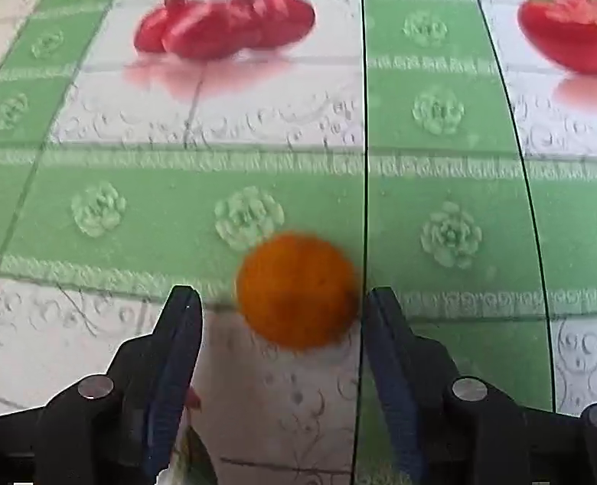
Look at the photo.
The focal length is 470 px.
**Question:** For this image, determine the depth of the spot at pixel (263, 135).
A. 144.0 centimeters
B. 17.0 centimeters
C. 34.6 centimeters
D. 70.6 centimeters
**Answer:** B

**Question:** If you stretched a string from the small orange at pixel (296, 291) straight to the spot at pixel (301, 467), how long would it be?
A. 5.0 centimeters
B. 2.3 centimeters
C. 10.7 centimeters
**Answer:** A

**Question:** What's the distance between the spot at pixel (263, 135) and the spot at pixel (277, 262)?
A. 2.9 centimeters
B. 6.2 centimeters
**Answer:** B

